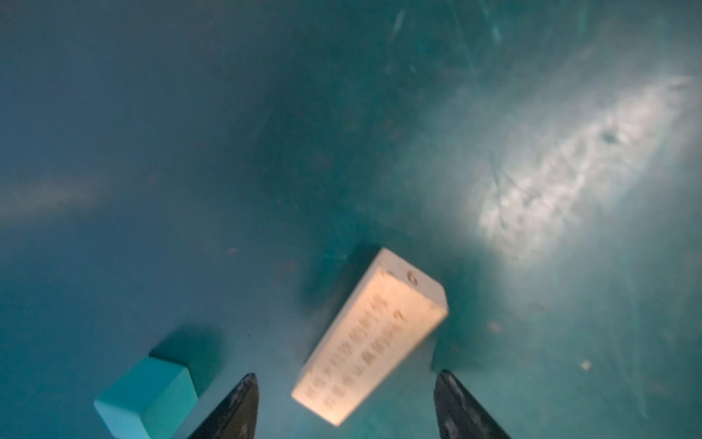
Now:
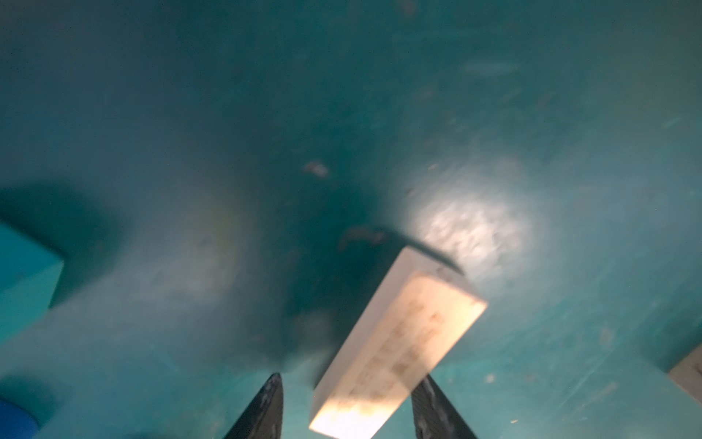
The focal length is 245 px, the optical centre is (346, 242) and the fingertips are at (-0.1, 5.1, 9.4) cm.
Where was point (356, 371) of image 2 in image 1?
[329, 352]
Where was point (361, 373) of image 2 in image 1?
[334, 355]
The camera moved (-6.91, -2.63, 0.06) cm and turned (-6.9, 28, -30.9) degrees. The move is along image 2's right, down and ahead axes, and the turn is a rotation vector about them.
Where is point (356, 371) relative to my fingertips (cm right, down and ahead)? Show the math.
Same point in image 1: (329, 352)
Lens distortion: small
Without the rotation = (329, 352) rotated by (6.9, -28, 30.9) degrees = (142, 276)
Shift in x = 142 - 356 = -214 px
Pixels from centre = 142 - 346 = -204 px
Depth = (focal length · move right - pixels from centre · move ahead) / shift = (245 · (-6.91) - (-204) · 0.06) / (-214) = (-1692.95 - (-12.24)) / (-214) = -1680.71 / (-214) = 7.9 cm
Right of the camera ≈ 0.3 cm
Down from the camera ≈ 3.8 cm
Offset = (right, down, depth) - fingertips = (0.3, 3.8, 7.9) - (-0.1, 5.1, 9.4) = (0.4, -1.3, -1.5) cm
If I closed now, would that point be between the fingertips? no
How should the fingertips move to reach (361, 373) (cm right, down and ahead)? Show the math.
Same point in image 1: (334, 355)
Lens distortion: small
Without the rotation = (334, 355) rotated by (6.9, -28, 30.9) degrees = (146, 281)
Shift in x = 146 - 361 = -215 px
Pixels from centre = 146 - 346 = -200 px
Depth = (focal length · move right - pixels from centre · move ahead) / shift = (245 · (-6.91) - (-200) · 0.06) / (-215) = (-1692.95 - (-12)) / (-215) = -1680.95 / (-215) = 7.8 cm
Right of the camera ≈ 0.5 cm
Down from the camera ≈ 3.9 cm
Offset = (right, down, depth) - fingertips = (0.5, 3.9, 7.8) - (-0.1, 5.1, 9.4) = (0.6, -1.2, -1.6) cm
If I closed now, would that point be between the fingertips? maybe
